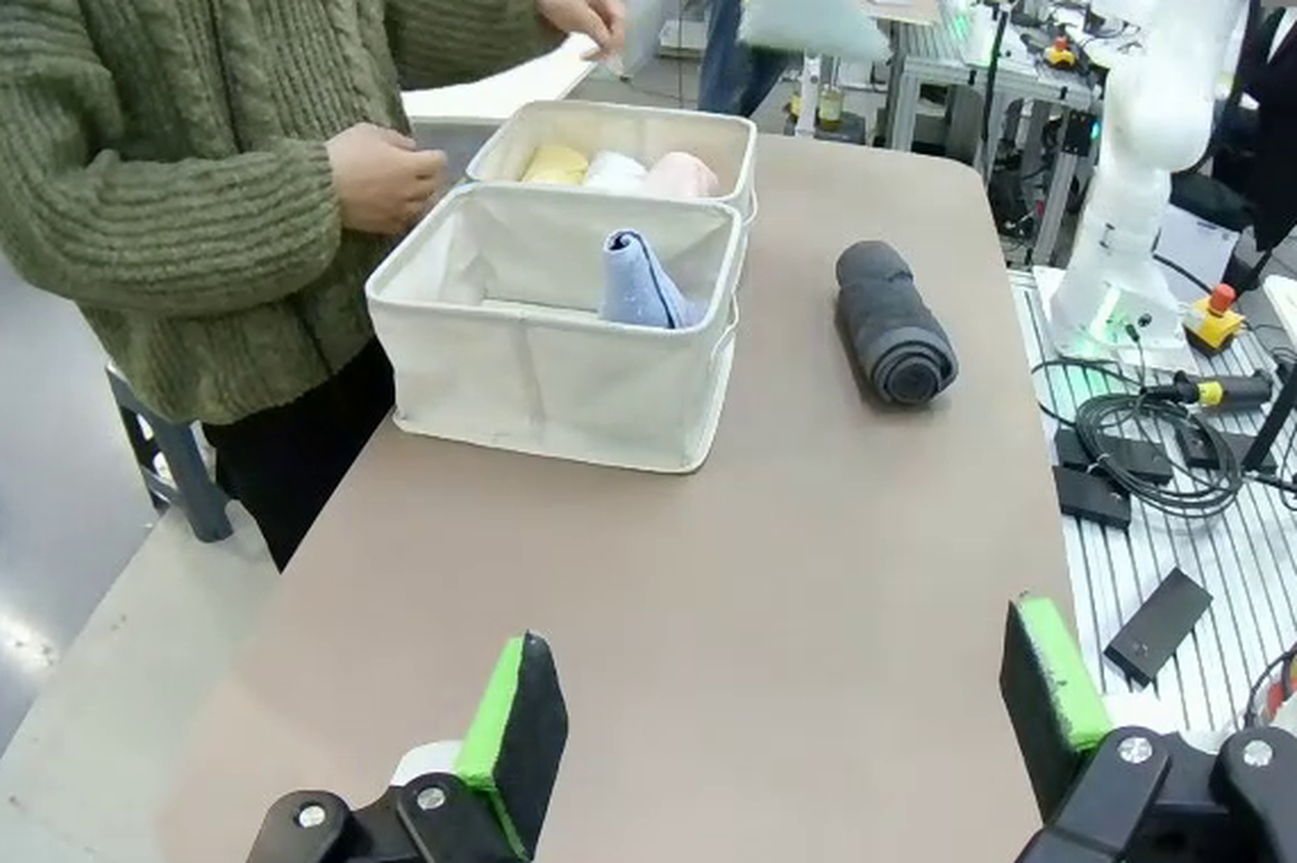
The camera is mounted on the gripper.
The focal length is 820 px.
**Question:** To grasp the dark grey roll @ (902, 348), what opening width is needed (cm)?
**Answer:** 7.8 centimeters

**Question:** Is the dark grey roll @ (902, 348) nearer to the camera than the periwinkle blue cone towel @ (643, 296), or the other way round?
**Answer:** The periwinkle blue cone towel

